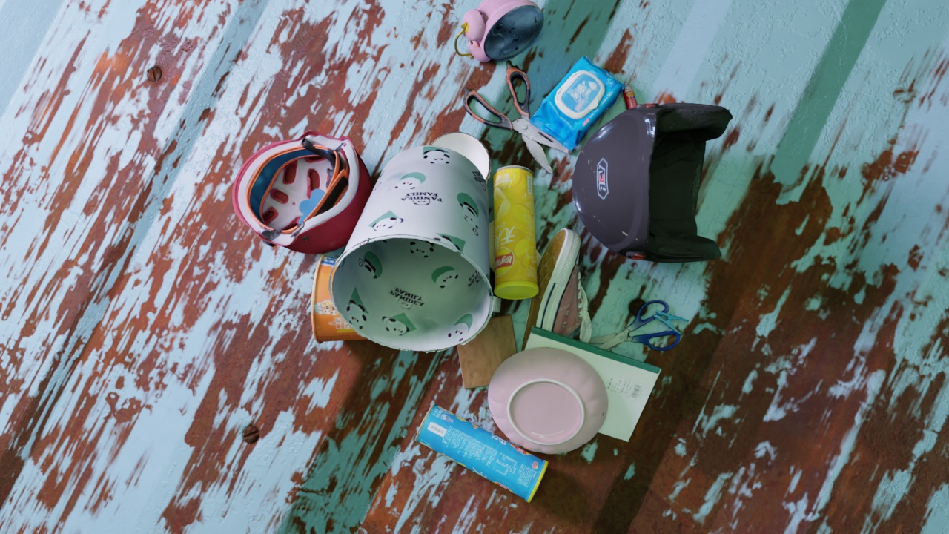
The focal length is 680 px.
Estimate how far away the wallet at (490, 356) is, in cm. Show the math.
Edges: (510, 315), (465, 388)
Actual size across the view: about 14.5 cm
Apparent size = sqrt((510 - 465)^2 + (388 - 315)^2) = 86 px
Distance = focal length * actual size / apparent size = 680 * 14.5 / 86 = 114.7 cm
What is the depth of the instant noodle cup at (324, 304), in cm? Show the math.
Edges: (323, 254), (353, 341)
Actual size across the view: about 15.2 cm
Apparent size = sqrt((353 - 323)^2 + (341 - 254)^2) = 92 px
Distance = focal length * actual size / apparent size = 680 * 15.2 / 92 = 112.3 cm
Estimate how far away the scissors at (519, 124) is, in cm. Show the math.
Edges: (463, 105), (553, 170)
Actual size across the view: about 19.3 cm
Apparent size = sqrt((553 - 463)^2 + (170 - 105)^2) = 111 px
Distance = focal length * actual size / apparent size = 680 * 19.3 / 111 = 118.2 cm
